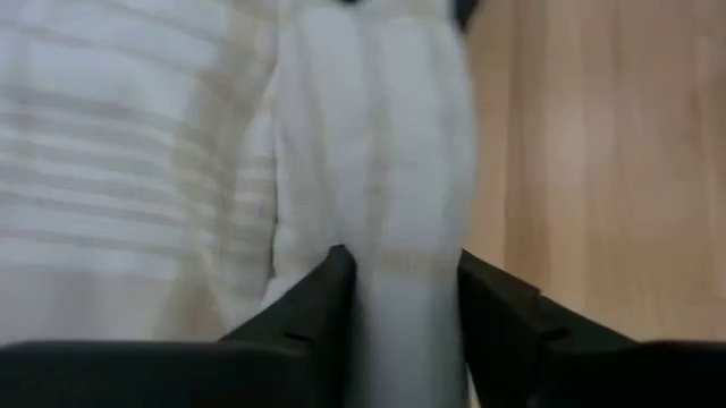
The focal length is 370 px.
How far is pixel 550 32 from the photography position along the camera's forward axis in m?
0.190

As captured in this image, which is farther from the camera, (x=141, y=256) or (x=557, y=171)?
(x=557, y=171)

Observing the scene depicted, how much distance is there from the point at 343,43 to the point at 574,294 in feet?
0.485

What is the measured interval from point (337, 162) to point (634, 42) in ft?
0.694

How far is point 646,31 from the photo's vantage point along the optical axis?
218 mm

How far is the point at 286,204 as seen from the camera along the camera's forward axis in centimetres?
12.2

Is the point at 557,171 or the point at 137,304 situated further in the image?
the point at 557,171

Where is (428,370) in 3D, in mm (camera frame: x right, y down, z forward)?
(15, 39, 88)

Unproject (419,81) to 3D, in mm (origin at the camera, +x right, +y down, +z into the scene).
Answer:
(17, -40, 114)

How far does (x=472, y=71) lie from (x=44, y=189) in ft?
0.543

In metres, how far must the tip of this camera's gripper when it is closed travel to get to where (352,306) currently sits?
0.023

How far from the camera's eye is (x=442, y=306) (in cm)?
9.1

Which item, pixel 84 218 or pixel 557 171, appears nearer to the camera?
pixel 84 218

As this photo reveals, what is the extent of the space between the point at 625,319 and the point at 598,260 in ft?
0.104

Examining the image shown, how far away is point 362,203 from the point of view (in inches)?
4.04

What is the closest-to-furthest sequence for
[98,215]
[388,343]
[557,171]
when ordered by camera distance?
[388,343]
[98,215]
[557,171]

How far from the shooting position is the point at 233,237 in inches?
4.74

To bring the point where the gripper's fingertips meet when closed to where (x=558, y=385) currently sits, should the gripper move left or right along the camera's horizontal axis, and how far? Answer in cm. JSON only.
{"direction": "right", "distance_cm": 1.8}

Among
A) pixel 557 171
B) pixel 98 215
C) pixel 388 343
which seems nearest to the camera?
pixel 388 343

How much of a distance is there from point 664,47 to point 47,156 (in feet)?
1.015

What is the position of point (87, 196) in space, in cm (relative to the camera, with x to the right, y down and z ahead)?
(-8.3, -0.3, 10.9)

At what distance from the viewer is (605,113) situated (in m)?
0.194

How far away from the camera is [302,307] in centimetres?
7.0

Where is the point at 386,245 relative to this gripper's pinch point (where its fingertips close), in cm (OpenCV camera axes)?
(-0.5, -0.9, -1.5)

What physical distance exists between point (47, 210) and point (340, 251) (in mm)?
85

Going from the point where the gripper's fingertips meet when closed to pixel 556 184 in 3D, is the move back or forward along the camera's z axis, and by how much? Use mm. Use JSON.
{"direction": "forward", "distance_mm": 65}

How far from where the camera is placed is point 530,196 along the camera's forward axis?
168 mm
